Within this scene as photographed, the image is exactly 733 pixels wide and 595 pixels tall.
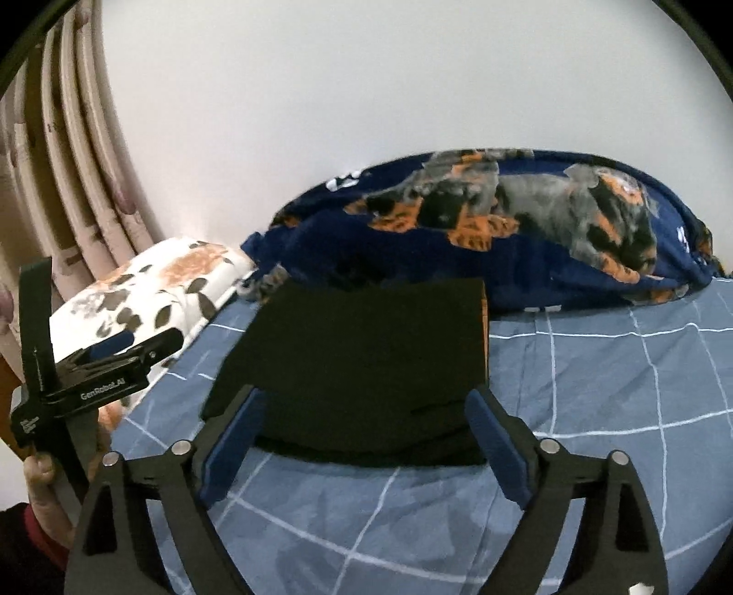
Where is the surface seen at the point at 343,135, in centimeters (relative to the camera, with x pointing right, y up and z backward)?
(-3.6, 31.6, -43.6)

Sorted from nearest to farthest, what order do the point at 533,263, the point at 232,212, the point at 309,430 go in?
the point at 309,430, the point at 533,263, the point at 232,212

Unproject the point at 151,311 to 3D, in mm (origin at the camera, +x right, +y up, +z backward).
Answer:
(-425, 0, -450)

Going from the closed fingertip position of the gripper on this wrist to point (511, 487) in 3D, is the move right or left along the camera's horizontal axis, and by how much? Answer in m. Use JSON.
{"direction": "right", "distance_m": 0.044}

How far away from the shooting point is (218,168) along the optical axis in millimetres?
571

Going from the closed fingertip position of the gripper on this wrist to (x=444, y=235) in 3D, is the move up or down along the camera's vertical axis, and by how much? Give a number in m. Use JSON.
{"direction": "up", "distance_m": 0.124}

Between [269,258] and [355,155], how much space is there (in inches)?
10.20

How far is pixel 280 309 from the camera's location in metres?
0.363

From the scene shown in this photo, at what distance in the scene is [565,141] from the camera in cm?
30.1

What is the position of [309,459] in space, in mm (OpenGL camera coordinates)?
(-50, -137, -231)

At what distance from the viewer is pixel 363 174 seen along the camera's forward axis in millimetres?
448

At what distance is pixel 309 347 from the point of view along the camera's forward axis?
295 millimetres

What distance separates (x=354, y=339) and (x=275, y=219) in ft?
1.302

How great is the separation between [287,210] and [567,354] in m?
0.524

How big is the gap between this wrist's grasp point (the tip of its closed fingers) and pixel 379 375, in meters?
0.114

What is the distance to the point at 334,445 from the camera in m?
0.210

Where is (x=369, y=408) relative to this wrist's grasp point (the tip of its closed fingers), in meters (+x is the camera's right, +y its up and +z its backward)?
(0.003, -0.043, -0.094)

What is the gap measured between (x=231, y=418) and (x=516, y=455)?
9.6cm

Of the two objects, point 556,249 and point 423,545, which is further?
point 556,249

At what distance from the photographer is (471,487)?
17.3cm

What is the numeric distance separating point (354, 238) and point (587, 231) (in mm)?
290

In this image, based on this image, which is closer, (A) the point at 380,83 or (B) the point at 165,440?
(B) the point at 165,440

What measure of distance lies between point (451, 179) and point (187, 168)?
0.700 m

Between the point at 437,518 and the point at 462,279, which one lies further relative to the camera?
the point at 462,279

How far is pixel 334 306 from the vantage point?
0.330m

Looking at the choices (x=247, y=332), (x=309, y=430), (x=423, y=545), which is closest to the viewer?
(x=423, y=545)

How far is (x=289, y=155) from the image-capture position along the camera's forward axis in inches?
19.49
